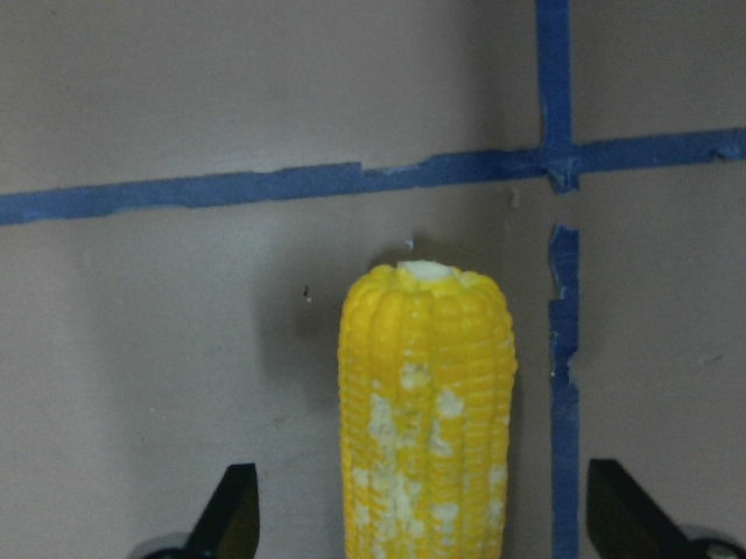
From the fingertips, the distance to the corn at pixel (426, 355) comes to 4.4 cm.
